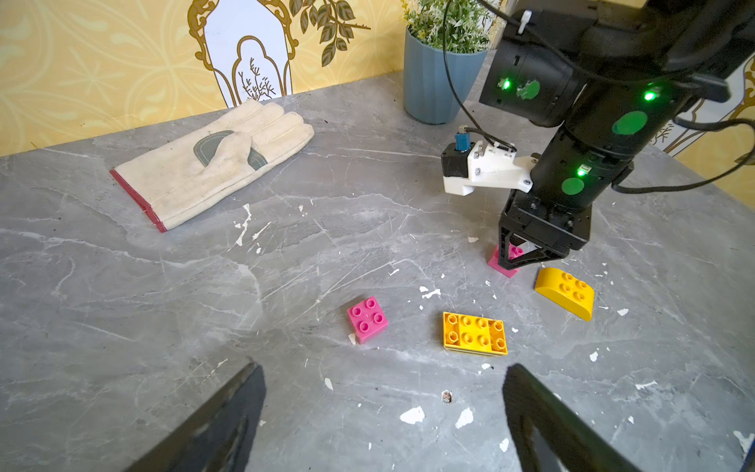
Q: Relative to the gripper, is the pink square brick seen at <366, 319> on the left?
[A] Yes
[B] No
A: [A]
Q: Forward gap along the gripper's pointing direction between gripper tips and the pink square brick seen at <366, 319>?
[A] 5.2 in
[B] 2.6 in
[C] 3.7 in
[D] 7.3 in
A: [A]
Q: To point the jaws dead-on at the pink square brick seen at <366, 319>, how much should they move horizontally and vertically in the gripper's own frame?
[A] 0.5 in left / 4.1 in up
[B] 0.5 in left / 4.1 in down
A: [B]
